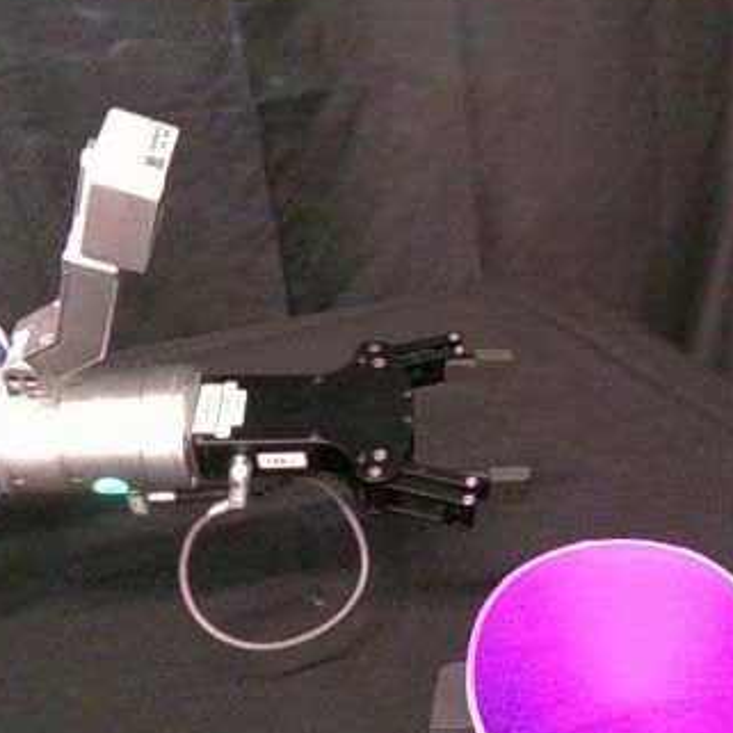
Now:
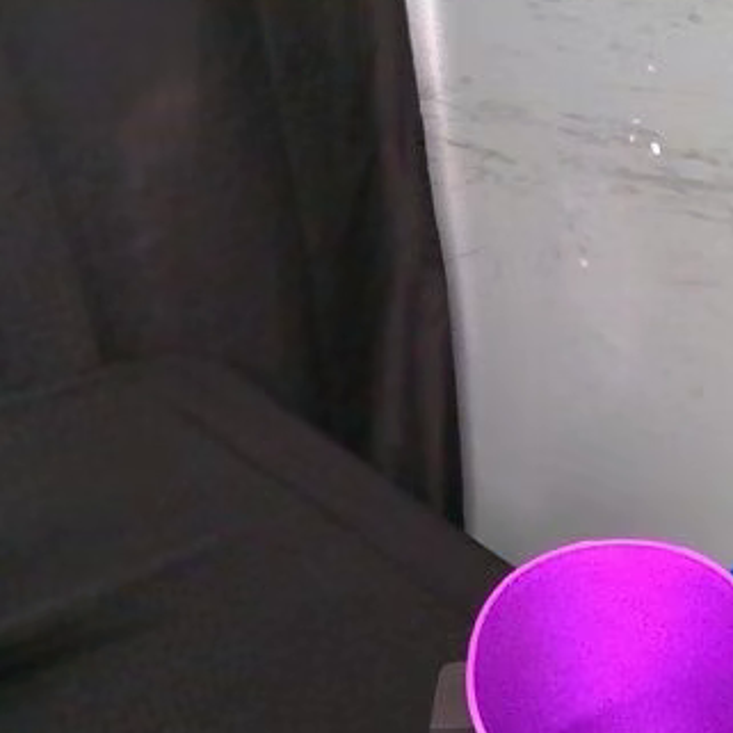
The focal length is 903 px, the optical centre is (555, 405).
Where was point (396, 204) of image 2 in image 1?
out of view
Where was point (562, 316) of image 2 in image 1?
out of view
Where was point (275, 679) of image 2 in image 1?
[682, 524]
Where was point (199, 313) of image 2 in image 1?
[561, 242]
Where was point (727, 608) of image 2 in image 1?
on the gripper
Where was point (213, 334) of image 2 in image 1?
[569, 262]
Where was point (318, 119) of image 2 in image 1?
[681, 75]
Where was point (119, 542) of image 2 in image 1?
[531, 412]
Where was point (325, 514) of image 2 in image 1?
[698, 410]
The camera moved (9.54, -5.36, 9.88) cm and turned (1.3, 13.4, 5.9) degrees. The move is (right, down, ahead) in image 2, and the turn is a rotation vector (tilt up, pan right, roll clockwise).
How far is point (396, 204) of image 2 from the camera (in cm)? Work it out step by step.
In image 1: out of view, so can't triangulate
Depth by eye ≈ 89.0 cm
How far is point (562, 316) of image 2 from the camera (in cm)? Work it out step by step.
In image 1: out of view, so can't triangulate
Depth by eye ≈ 85.5 cm
